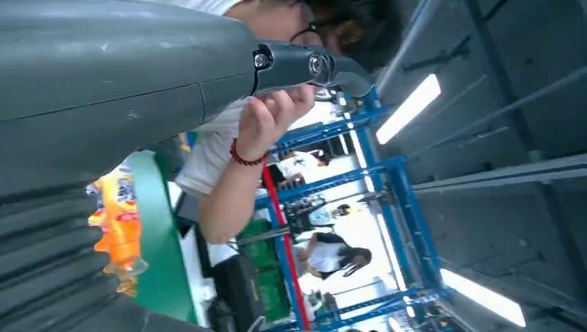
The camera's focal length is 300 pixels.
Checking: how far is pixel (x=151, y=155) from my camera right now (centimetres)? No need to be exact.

81 cm.

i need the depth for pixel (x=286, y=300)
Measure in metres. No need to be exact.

2.57 m.

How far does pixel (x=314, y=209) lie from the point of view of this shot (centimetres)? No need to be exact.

426 cm.

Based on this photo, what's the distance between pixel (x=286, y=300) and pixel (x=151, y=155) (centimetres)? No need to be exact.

214 cm.

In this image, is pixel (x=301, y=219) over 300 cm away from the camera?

Yep.

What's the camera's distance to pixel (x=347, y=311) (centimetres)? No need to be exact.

283 cm.

